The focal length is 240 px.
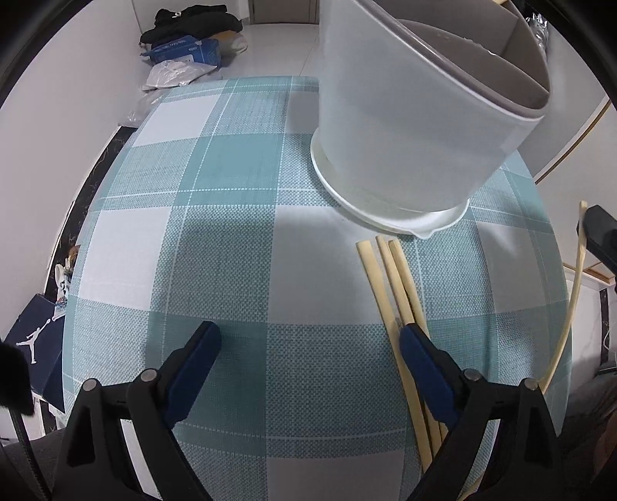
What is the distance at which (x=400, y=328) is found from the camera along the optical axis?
0.119 metres

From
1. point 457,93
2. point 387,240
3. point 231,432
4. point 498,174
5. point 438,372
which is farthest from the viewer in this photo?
point 498,174

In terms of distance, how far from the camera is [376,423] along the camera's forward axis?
0.101 metres

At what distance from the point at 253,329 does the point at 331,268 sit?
5.3 centimetres

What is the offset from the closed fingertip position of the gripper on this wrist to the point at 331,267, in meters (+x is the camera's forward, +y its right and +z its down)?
(0.001, 0.013, -0.032)

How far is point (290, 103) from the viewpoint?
184 mm

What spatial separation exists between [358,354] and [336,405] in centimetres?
2.9

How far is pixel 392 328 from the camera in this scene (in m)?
0.118

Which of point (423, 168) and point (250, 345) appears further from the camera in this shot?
point (250, 345)

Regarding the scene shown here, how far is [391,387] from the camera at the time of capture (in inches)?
4.28

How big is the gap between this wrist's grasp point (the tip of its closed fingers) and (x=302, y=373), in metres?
0.029

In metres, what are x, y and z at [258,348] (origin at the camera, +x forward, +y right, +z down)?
(0.114, -0.025, 0.044)

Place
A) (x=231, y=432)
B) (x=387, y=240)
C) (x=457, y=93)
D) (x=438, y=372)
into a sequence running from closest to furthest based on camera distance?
(x=457, y=93), (x=438, y=372), (x=231, y=432), (x=387, y=240)

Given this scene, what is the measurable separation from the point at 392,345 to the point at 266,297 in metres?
0.072

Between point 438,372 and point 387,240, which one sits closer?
point 438,372

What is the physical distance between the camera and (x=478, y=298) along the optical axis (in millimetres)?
127

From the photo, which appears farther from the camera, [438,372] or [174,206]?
[174,206]

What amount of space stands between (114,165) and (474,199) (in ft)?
1.048

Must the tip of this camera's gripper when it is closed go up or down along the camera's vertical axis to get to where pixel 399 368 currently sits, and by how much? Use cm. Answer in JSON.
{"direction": "down", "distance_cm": 2.1}

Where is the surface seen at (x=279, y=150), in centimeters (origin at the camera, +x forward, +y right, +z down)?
(16.0, -2.1, -8.3)

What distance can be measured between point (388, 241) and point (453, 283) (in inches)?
2.03

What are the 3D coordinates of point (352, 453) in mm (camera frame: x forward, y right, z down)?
(95, 24, 101)

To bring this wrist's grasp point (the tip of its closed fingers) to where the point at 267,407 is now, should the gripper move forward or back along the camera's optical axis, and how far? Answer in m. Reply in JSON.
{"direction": "back", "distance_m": 0.027}

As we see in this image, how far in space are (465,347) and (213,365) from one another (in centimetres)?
14.6

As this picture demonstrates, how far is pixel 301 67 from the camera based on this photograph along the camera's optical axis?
933 millimetres

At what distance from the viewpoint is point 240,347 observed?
11.4cm

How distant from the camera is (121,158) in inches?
6.10
